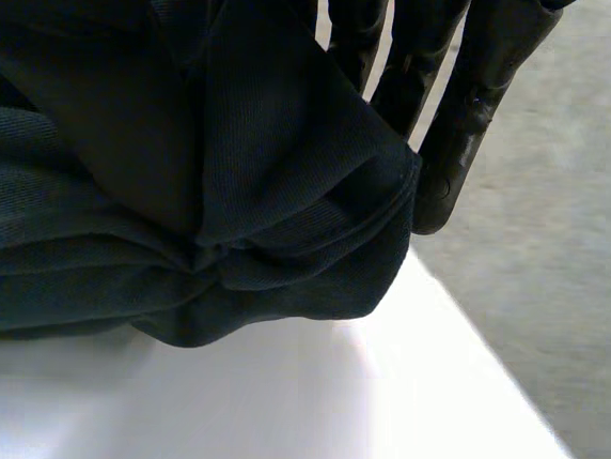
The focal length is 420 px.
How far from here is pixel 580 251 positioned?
0.566 metres

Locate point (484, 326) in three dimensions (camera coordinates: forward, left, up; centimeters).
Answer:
(60.1, -25.2, -13.7)

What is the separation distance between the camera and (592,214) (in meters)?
0.548

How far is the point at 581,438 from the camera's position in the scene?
0.687 meters

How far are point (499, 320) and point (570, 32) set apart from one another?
1.218ft

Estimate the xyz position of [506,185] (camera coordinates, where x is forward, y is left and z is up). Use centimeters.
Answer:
(52.8, -25.1, 5.5)

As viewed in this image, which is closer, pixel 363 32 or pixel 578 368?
pixel 363 32

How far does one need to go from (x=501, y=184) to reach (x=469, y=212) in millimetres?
51

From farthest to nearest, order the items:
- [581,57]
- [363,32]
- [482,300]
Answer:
1. [482,300]
2. [581,57]
3. [363,32]

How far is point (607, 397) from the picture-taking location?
659 millimetres

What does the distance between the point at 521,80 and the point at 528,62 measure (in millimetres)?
20

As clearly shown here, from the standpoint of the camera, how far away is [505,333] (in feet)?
1.990

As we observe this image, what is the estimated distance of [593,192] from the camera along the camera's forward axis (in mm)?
537

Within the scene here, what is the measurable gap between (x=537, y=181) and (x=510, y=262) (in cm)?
11.2

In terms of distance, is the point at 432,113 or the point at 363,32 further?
the point at 432,113

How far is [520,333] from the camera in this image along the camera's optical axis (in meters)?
0.608

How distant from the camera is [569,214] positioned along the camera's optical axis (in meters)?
0.546
